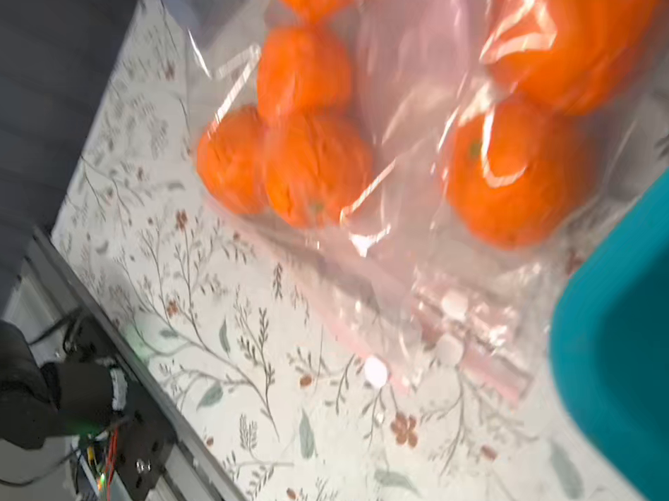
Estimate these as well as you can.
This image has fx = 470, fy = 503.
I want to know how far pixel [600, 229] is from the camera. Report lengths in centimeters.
23.5 cm

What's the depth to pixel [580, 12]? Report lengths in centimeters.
19.6 cm

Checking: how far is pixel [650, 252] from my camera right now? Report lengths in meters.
0.137 m

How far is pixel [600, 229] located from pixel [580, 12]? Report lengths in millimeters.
93 mm

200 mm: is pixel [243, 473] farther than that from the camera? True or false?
True

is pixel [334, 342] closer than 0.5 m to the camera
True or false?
True

